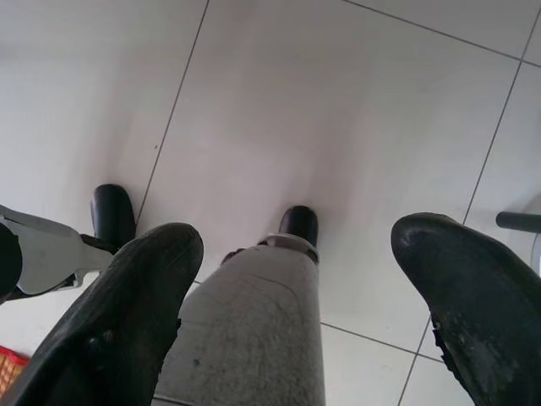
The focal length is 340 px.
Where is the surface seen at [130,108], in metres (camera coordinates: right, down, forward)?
(-0.256, -0.166, 0.643)

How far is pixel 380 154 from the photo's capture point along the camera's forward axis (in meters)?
0.62

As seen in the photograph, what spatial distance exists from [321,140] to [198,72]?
26.0 centimetres

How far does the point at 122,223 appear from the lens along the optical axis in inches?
24.89

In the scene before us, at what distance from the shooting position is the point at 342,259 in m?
0.62

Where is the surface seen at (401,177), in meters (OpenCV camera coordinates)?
(0.241, -0.037, 0.620)

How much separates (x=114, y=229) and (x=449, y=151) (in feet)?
2.03

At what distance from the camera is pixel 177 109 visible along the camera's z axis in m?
0.64

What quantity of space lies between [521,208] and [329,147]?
360 mm

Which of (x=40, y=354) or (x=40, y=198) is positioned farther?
(x=40, y=198)

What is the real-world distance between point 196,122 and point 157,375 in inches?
23.70

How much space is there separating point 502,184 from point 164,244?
27.37 inches

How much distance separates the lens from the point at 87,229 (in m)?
0.65

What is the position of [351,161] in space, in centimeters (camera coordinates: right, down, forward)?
(15.0, -6.5, 62.5)

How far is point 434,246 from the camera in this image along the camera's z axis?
84 millimetres

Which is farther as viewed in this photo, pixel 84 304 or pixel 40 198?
pixel 40 198

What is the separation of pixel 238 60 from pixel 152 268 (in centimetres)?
62.3

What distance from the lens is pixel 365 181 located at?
0.62 m

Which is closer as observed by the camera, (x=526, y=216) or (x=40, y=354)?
(x=40, y=354)

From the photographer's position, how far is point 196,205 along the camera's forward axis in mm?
635

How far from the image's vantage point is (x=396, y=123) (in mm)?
623
